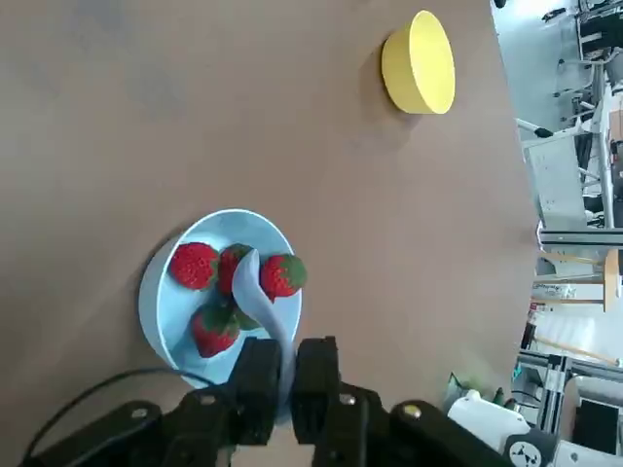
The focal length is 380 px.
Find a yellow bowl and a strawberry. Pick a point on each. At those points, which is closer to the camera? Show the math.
Yellow bowl: at (419, 89), depth ~ 42.1 cm
Strawberry: at (193, 268), depth ~ 24.4 cm
Compare the depths: 24.4 < 42.1
Closer to the camera: strawberry
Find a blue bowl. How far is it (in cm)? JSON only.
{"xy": [167, 305], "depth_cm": 25.2}
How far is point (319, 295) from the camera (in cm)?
37.5
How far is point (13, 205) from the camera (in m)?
0.200
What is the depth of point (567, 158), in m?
2.377
